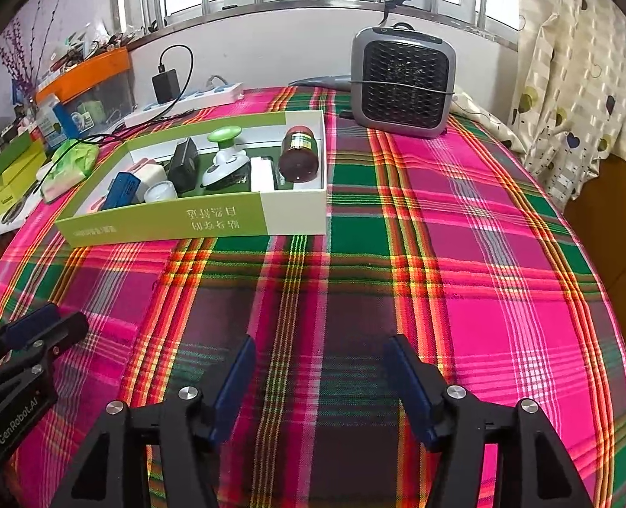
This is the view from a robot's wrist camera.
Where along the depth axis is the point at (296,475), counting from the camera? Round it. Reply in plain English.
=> The depth is 8 centimetres.
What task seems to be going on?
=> Possibly sorting small items on a table
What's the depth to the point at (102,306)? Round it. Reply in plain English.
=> Looks like 14 centimetres.
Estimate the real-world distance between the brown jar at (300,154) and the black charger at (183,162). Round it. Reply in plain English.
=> Just about 10 centimetres.
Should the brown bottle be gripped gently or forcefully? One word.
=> Gently
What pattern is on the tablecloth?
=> Multicoloured plaid
